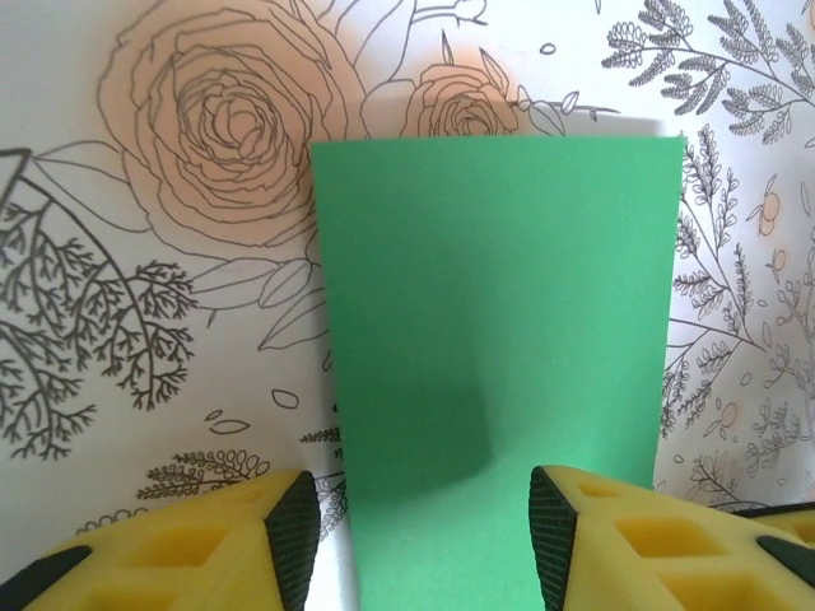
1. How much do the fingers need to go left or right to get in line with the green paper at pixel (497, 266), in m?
Right: 0.015 metres.
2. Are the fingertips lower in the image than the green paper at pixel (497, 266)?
Yes.
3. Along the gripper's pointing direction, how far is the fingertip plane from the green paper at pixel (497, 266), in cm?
Approximately 2.5 centimetres.
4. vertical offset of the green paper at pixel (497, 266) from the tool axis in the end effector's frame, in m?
Up: 0.035 metres.
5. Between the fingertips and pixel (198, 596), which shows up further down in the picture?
Pixel (198, 596).
